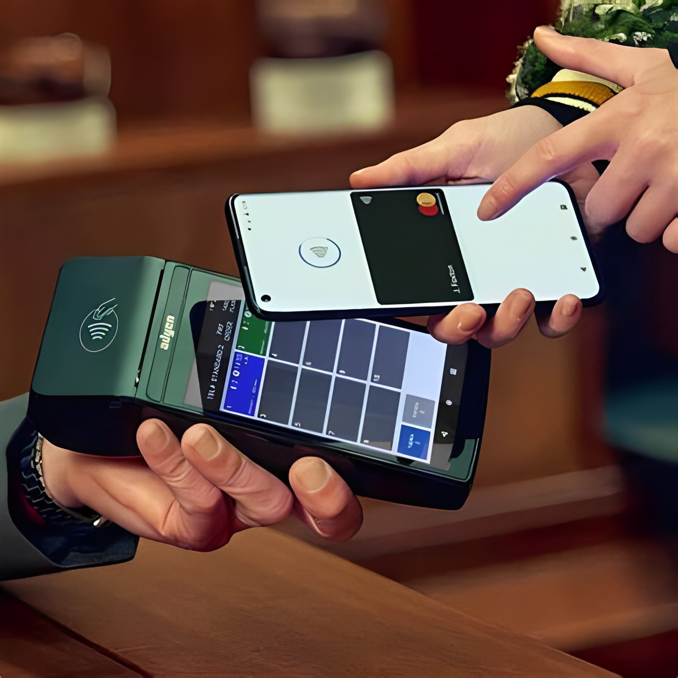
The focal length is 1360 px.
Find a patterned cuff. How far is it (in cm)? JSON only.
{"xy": [577, 90], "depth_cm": 66.4}
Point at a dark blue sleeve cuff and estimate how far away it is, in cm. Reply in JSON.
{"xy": [61, 535], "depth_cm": 57.2}
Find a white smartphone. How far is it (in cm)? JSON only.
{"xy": [404, 251], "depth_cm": 57.6}
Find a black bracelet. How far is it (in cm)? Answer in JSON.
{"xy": [45, 499], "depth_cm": 57.7}
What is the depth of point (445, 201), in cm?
59.6
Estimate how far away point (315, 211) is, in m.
0.586
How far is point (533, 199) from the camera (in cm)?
60.3
